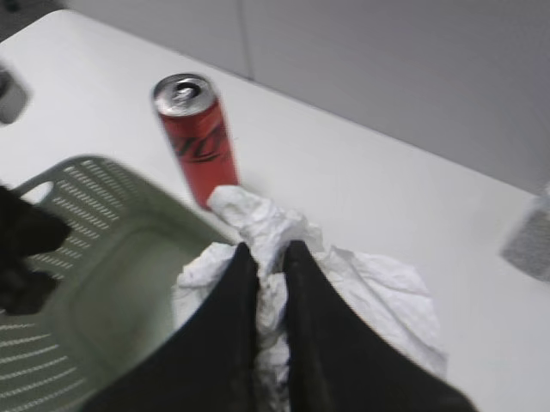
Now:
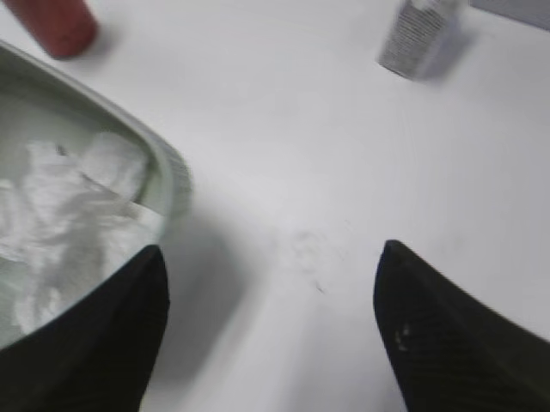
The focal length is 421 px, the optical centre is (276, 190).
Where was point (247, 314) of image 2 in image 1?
out of view
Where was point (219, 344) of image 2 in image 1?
out of view
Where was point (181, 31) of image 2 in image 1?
[361, 206]
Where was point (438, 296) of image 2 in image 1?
on the gripper
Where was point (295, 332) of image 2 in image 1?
out of view
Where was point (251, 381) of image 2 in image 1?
out of view
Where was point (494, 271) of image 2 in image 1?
out of view
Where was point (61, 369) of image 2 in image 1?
on the gripper
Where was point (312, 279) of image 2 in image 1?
out of view
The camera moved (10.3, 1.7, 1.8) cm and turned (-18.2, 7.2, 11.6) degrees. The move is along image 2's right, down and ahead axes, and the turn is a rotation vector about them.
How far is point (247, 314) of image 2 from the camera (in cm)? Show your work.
In image 1: out of view, so can't triangulate
Estimated depth: about 29.7 cm
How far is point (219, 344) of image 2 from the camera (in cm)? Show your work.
In image 1: out of view, so can't triangulate
Estimated depth: about 29.3 cm
